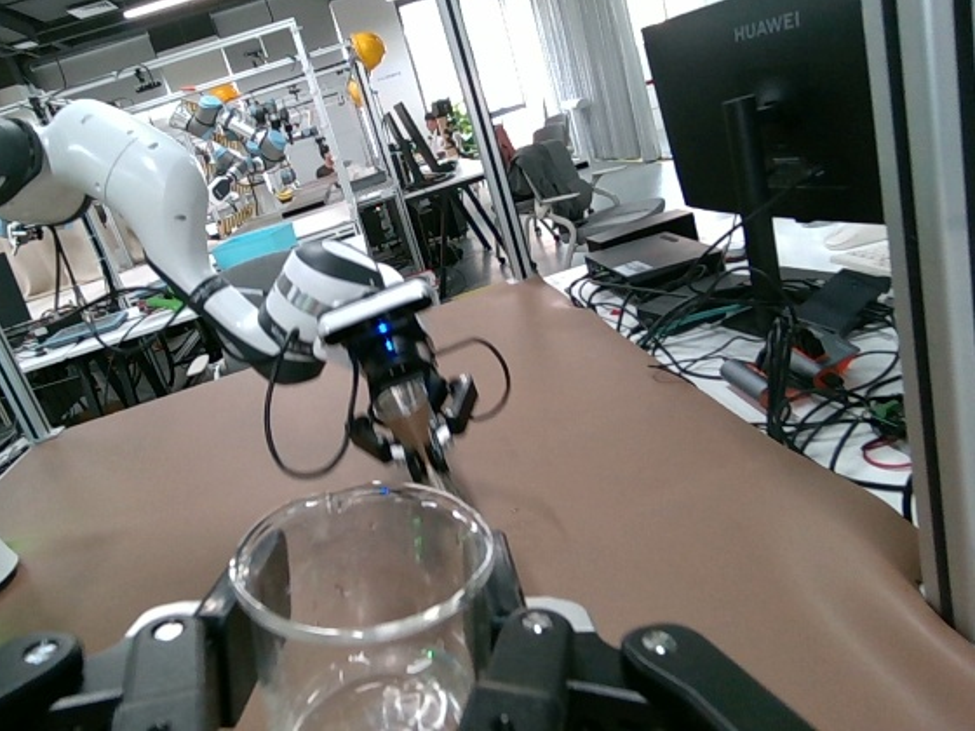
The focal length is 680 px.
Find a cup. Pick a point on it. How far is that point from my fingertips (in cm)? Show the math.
Where the fingertips would meet: pixel (378, 561), depth ~ 16.4 cm
Cup: pixel (357, 582), depth ~ 15.4 cm
Forward = object depth - fingertip depth = 15.4 - 16.4 = -1.0 cm
Right of the fingertips ~ -0.4 cm
Down from the fingertips ~ 0.1 cm
Total distance = sqrt(forward**2 + right**2 + down**2) = sqrt((-1.0)**2 + (-0.4)**2 + 0.1**2) = 1.1 cm
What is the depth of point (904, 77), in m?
0.338
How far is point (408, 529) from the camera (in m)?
0.153
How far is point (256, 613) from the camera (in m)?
0.122
